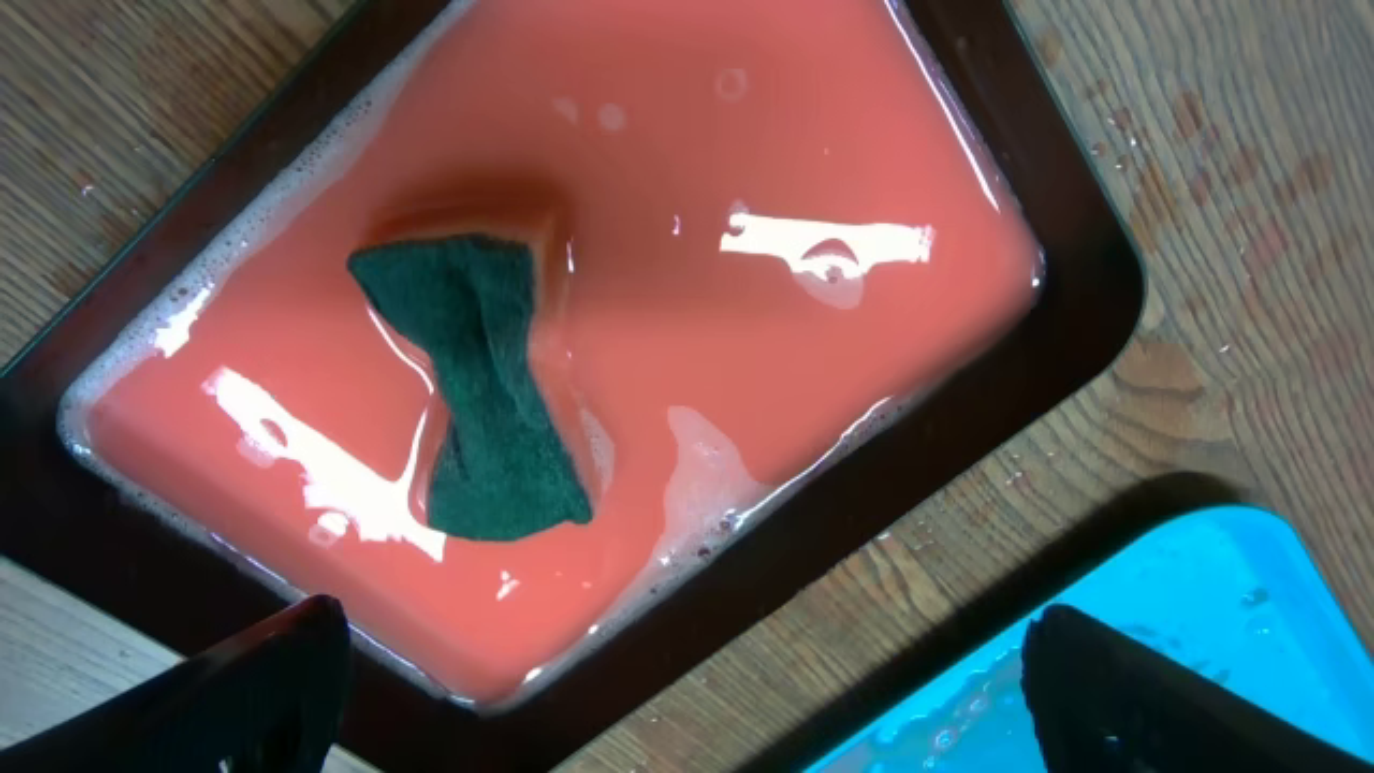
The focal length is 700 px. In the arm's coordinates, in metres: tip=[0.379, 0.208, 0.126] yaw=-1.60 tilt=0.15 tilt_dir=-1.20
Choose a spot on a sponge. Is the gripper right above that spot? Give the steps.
Sponge: pixel (445, 286)
Spot straight below the gripper: (629, 339)
Gap right in the image ≈ -0.046 m
Gap up in the image ≈ 0.025 m
Image right, in the arm's axes = (cos(yaw), sin(yaw)) = (cos(-1.60), sin(-1.60)) = (-0.029, -1.000)
Image up, in the arm's axes = (-sin(yaw), cos(yaw)) = (1.000, -0.029)
Move = gap right × image right + gap up × image up = -0.046 × (-0.029, -1.000) + 0.025 × (1.000, -0.029) = (0.026, 0.045) m
New position = tip + move = (0.379, 0.208) + (0.026, 0.045) = (0.405, 0.253) m
Length of the move = √(0.026² + 0.045²) = 0.052 m
Lined up (within 0.02 m)? 0.052 ≥ 0.02, so no
